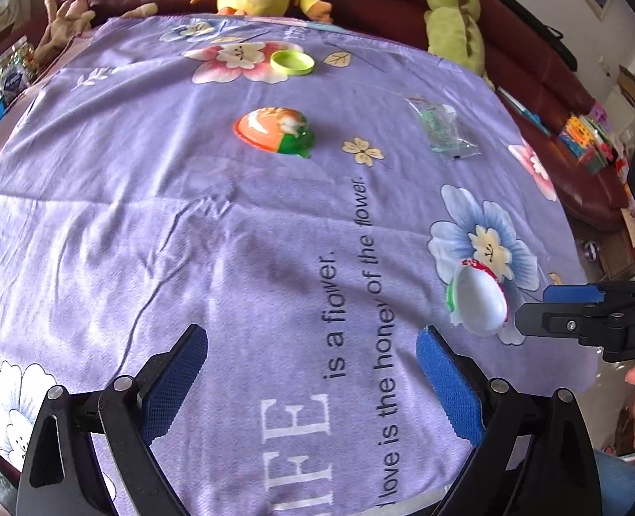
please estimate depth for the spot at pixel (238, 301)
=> about 147 mm
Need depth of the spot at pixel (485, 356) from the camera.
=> about 176 mm
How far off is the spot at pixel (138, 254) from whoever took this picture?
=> about 144 mm
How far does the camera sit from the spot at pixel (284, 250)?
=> about 171 mm
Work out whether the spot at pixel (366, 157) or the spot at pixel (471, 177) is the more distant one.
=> the spot at pixel (471, 177)
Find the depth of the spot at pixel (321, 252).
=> about 177 mm
